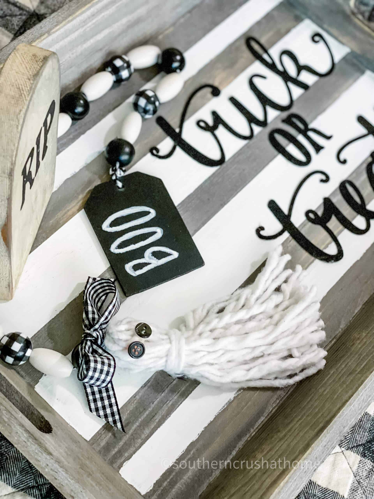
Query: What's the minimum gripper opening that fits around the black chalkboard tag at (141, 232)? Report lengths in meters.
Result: 0.055 meters
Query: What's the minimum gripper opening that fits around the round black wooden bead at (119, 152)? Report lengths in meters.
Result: 0.019 meters
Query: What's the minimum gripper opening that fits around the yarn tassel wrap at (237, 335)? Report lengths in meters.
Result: 0.056 meters
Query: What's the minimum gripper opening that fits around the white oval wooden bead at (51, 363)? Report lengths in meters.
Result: 0.014 meters
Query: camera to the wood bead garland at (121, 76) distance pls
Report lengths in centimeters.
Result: 50.8 centimeters
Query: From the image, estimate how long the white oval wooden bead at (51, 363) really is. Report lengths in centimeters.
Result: 2.5 centimeters
